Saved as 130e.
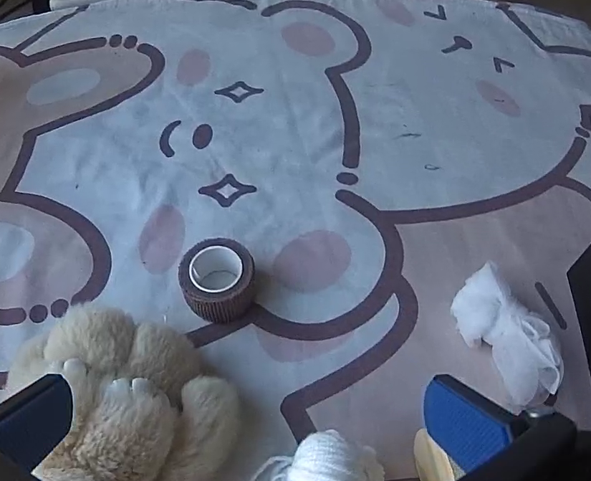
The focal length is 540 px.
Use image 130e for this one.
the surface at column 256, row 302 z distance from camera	0.31 meters.
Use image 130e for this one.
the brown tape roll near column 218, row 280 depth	0.30 meters.
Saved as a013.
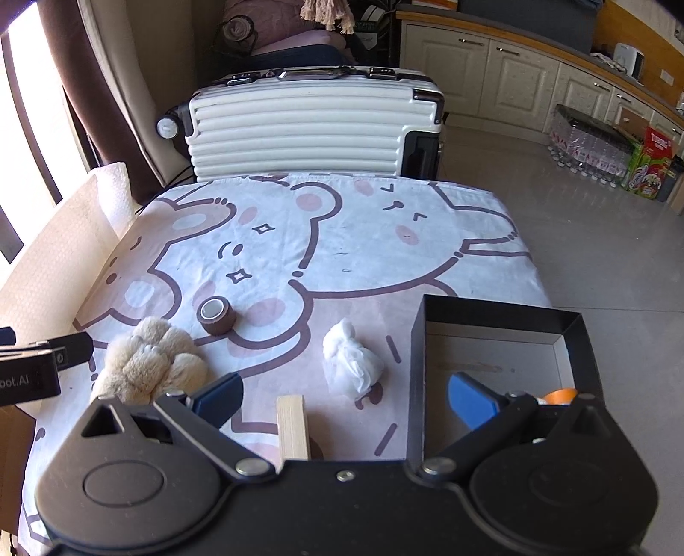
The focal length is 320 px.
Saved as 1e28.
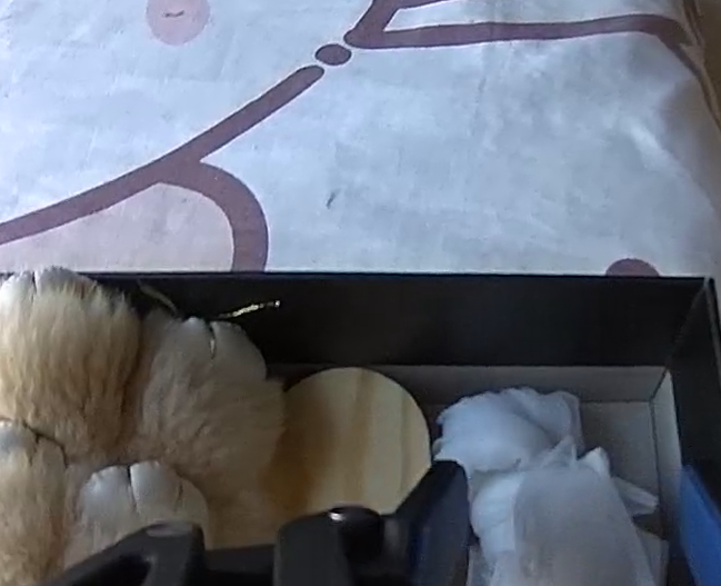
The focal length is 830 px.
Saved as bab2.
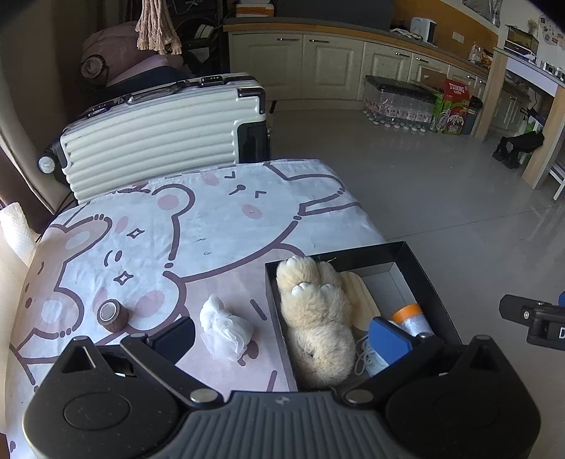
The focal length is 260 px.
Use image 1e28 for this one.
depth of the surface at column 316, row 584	0.08 meters.
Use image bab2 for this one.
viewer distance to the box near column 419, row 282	0.33 meters.
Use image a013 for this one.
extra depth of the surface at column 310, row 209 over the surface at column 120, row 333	0.23 meters.
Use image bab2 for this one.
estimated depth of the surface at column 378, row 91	0.97 meters.
